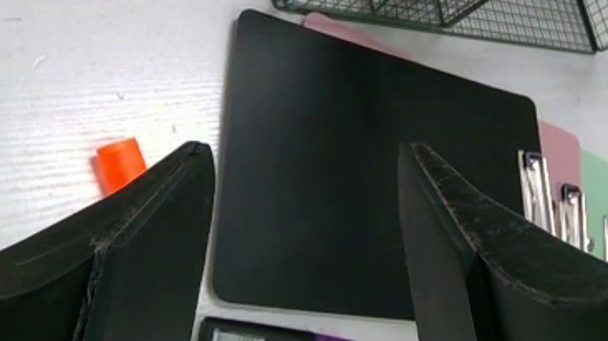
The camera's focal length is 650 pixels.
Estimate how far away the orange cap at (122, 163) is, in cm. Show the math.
Actual size ≈ 2.7 cm
Opposite edges: (98, 173), (141, 156)
Size in the image = √((141 - 98)² + (173 - 156)²) = 46 px
Depth = focal length · actual size / size in the image = 650 · 2.7 / 46 = 38.2 cm
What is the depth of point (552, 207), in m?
0.574
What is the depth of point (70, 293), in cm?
6.9
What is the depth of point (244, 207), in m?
0.429
